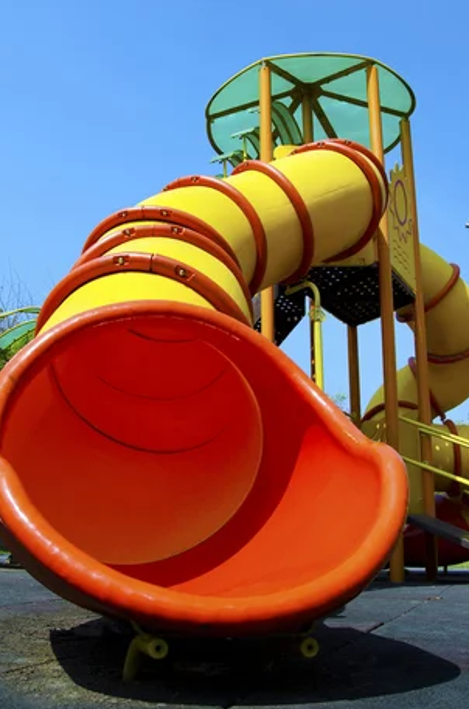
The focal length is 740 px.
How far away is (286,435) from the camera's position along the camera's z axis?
3189mm

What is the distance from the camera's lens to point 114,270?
3077 millimetres

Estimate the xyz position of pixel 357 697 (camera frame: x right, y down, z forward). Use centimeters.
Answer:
(33, 93, 200)

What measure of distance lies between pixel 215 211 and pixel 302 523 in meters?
1.96

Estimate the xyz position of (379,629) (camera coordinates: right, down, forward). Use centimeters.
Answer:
(66, 126, 338)

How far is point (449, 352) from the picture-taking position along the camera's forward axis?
28.9 feet

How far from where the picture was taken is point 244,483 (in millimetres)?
3414

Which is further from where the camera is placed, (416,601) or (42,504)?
(416,601)

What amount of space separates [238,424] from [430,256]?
5400mm

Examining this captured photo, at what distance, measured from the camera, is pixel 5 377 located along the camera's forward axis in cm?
231

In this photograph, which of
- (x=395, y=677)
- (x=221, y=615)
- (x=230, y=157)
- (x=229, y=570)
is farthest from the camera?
(x=230, y=157)

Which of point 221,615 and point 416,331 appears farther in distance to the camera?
point 416,331

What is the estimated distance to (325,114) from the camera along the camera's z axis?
7.94m

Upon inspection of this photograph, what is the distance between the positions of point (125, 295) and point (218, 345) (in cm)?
42

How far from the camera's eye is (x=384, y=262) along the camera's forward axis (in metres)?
6.75

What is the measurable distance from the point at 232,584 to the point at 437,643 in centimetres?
88

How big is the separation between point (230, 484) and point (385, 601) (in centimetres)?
195

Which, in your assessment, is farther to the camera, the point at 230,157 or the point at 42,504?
the point at 230,157

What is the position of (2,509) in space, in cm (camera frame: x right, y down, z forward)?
(-63, 42, 198)

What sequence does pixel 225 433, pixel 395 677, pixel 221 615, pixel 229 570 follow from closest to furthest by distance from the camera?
pixel 221 615
pixel 395 677
pixel 229 570
pixel 225 433

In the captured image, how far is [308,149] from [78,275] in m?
2.91

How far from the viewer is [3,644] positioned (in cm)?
279

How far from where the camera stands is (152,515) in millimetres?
3424
